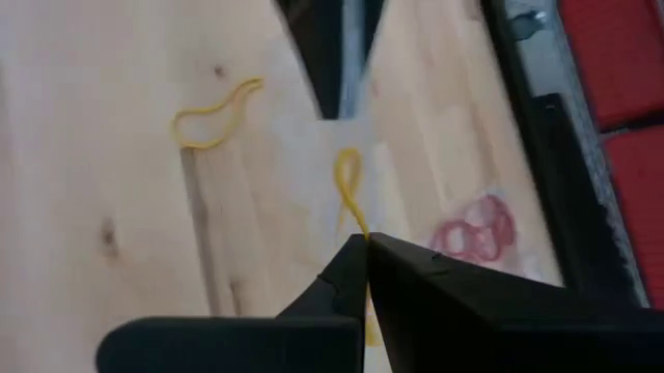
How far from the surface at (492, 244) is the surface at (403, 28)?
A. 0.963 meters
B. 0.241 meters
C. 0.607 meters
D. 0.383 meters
B
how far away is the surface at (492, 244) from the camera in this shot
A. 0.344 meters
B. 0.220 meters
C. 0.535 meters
A
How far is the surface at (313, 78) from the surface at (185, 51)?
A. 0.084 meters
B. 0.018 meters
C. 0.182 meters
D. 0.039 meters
C
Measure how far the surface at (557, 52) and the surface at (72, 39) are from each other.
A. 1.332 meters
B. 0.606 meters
A
